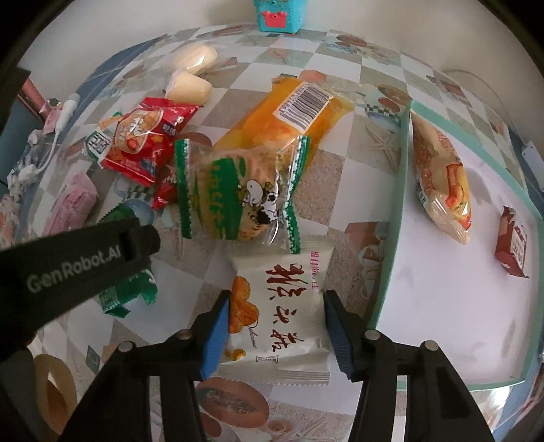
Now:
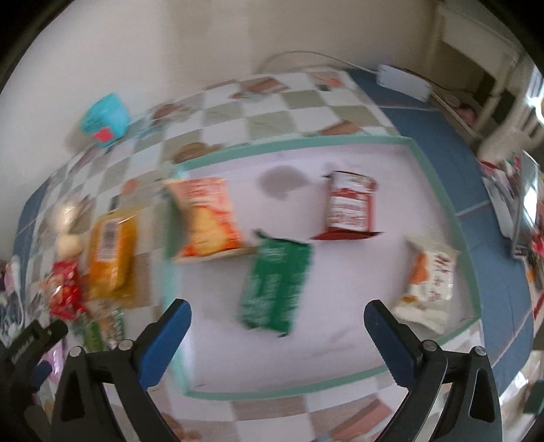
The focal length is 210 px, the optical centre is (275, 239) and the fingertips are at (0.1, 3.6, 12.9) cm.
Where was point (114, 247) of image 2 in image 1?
[311, 117]
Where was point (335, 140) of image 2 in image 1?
[511, 181]
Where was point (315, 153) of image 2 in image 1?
[496, 181]
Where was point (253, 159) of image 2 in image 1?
[466, 151]
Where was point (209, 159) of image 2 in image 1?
[440, 120]
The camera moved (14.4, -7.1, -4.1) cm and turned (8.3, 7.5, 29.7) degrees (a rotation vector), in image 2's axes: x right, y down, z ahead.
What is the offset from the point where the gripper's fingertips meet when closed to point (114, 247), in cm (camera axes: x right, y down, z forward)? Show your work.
Same point in image 1: (311, 117)
Lens distortion: too large to triangulate
Depth by eye ≈ 17.3 cm
Right of the camera ≈ -17.0 cm
Down from the camera ≈ 0.8 cm
From the fingertips = (right, down, depth) - fingertips = (-17.0, 0.8, 17.3) - (0.1, 3.6, 12.9) = (-17.1, -2.8, 4.4) cm
If I closed now, would that point be between the fingertips? no
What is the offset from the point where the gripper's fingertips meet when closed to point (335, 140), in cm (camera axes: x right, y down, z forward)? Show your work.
Same point in image 1: (511, 181)
Lens distortion: too large to triangulate
Depth by eye ≈ 21.4 cm
Right of the camera ≈ 6.8 cm
Down from the camera ≈ -11.4 cm
From the fingertips = (right, down, depth) - fingertips = (6.8, -11.4, 21.4) - (0.1, 3.6, 12.9) = (6.7, -15.0, 8.5) cm
If I closed now, would that point be between the fingertips? no
